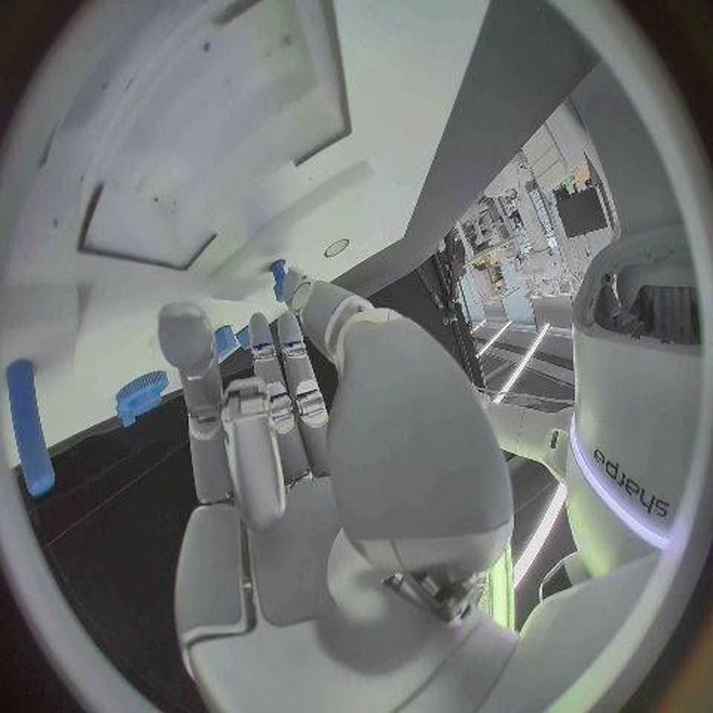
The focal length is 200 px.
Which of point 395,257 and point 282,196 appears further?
point 395,257

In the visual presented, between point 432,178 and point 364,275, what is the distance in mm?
206

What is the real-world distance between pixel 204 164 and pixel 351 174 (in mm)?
74

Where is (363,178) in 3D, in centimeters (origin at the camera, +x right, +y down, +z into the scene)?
(0.7, -7.7, 9.3)

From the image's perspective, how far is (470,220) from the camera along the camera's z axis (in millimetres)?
2463

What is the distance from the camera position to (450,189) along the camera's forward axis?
16.3 cm

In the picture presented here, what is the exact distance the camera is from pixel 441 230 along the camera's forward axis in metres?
0.32

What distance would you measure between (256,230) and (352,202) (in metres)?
0.06

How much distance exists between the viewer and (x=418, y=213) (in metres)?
0.18

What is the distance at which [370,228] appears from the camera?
158mm

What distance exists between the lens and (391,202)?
135 millimetres

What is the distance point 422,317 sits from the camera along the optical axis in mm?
667

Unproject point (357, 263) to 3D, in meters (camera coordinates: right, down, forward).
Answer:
(0.009, -0.090, 0.234)

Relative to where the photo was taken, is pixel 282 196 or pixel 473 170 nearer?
pixel 282 196

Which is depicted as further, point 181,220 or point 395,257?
point 395,257

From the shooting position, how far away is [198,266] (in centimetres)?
7.7

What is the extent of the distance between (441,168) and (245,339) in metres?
0.22
